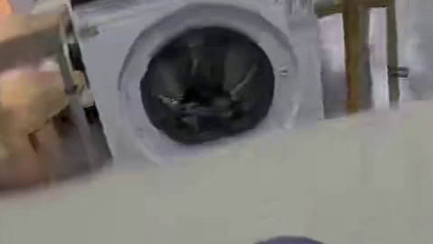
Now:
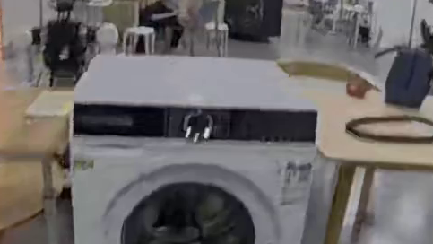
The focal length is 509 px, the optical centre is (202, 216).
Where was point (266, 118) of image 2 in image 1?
out of view
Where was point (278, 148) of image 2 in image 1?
out of view
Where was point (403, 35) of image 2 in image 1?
out of view
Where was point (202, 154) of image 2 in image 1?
out of view
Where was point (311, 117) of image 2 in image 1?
out of view
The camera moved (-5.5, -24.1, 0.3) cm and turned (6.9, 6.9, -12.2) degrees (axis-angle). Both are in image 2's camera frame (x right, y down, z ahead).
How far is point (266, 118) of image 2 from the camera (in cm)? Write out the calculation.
In image 1: out of view, so can't triangulate
Depth ≈ 116.5 cm
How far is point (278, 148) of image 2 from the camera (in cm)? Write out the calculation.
In image 1: out of view, so can't triangulate
Depth ≈ 119.7 cm
